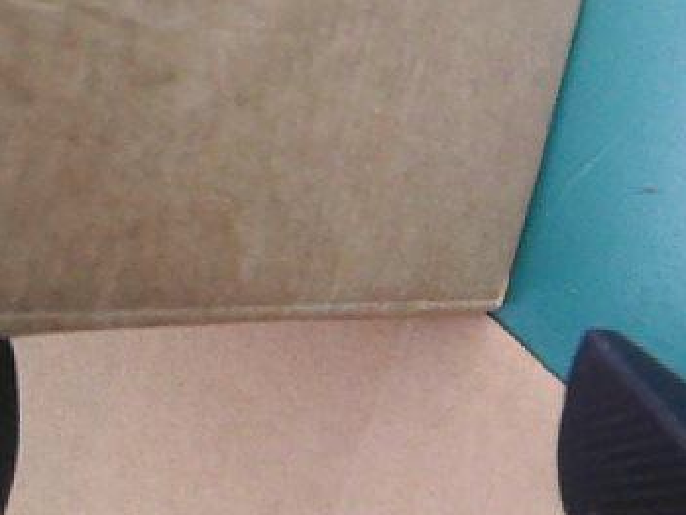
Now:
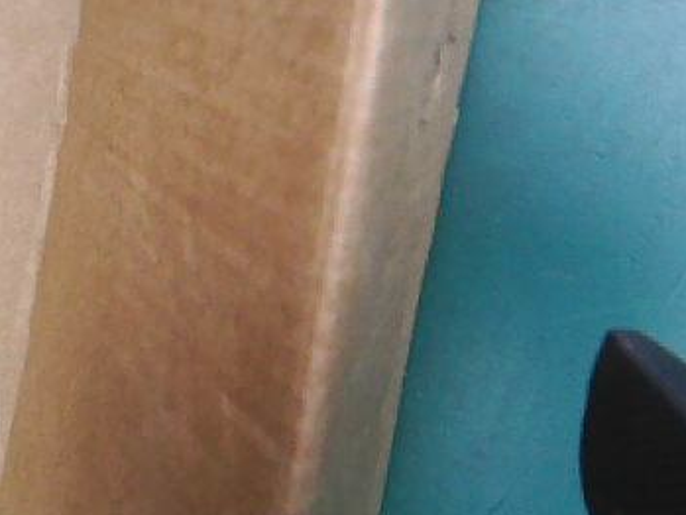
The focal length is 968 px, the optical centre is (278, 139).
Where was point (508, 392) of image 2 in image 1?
[612, 36]
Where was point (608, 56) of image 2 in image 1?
out of view
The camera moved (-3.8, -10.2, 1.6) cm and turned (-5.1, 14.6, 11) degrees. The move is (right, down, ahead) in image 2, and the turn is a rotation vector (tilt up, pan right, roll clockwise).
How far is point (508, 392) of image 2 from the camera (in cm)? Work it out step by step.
Match in image 1: (612, 36)
Lens distortion: small
Without the rotation = (612, 36) rotated by (5.1, -14.6, -11) degrees = (325, -82)
Shift in y = -82 - 392 = -474 px
Pixels from centre = -82 - 139 = -221 px
Depth = (focal length * move down - pixels from centre * move ahead) / shift = (968 * (-10.2) - (-221) * 1.6) / (-474) = (-9873.6 - (-353.6)) / (-474) = -9520 / (-474) = 20.1 cm
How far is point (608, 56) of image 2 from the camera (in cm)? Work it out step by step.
Match in image 1: out of view, so can't triangulate
Depth ~ 19.2 cm
